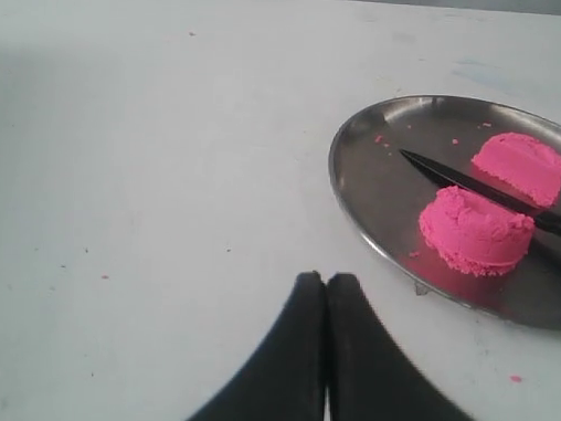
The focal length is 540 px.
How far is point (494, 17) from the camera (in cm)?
79.5
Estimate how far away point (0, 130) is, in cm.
40.8
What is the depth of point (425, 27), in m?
0.720
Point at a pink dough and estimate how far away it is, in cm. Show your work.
Pixel: (514, 158)
Endpoints: (488, 141), (560, 186)
Size in the image = sqrt((560 - 488)^2 + (186 - 141)^2) = 85 px
Physical size: about 6.4 cm
Depth = focal length * physical size / size in the image = 540 * 6.4 / 85 = 40.7 cm
